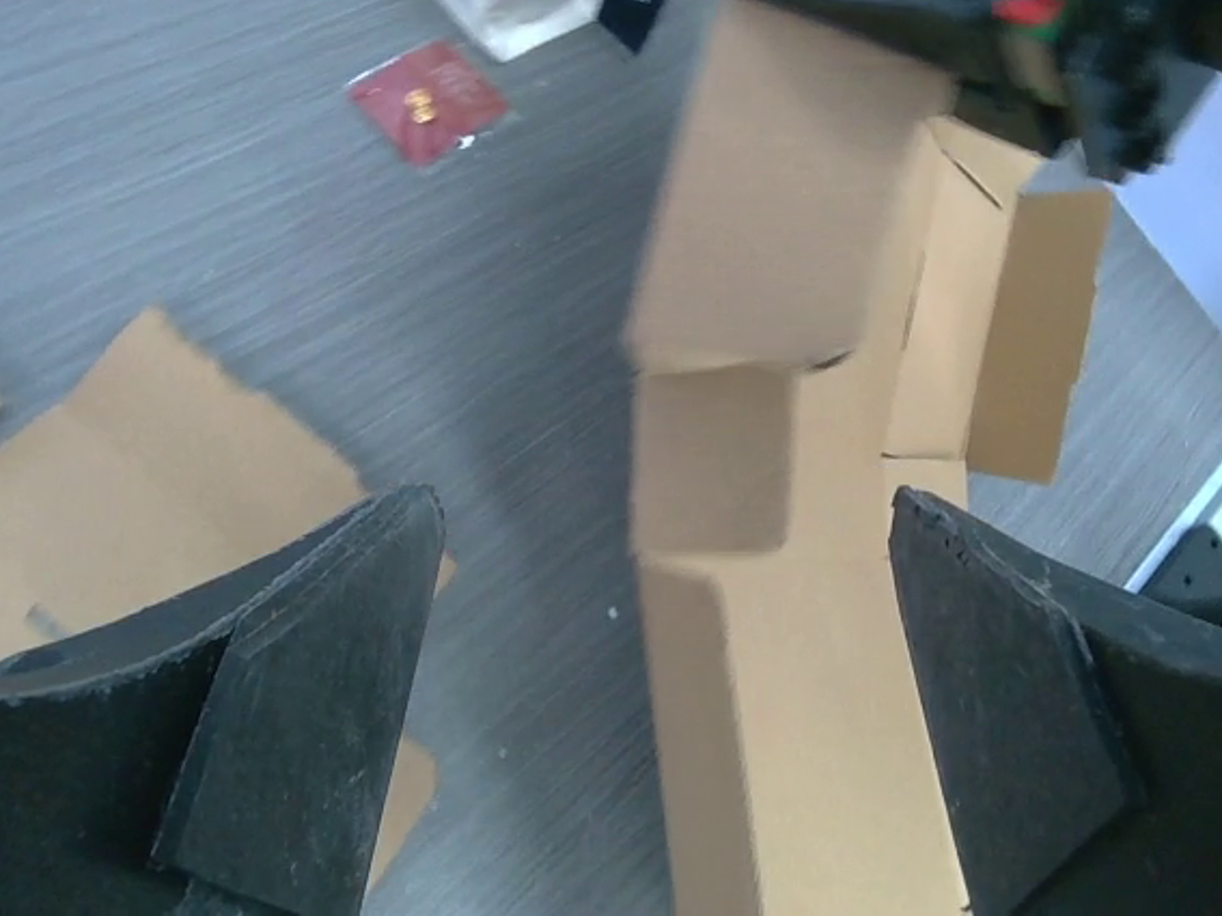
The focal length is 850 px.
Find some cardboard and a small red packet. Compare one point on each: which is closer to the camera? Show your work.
Cardboard: at (186, 475), depth: about 36.3 cm
Small red packet: at (429, 98), depth: about 47.0 cm
Depths: 36.3 < 47.0
Answer: cardboard
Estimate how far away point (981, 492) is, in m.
0.517
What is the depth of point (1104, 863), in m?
0.078
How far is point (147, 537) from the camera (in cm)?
35.5
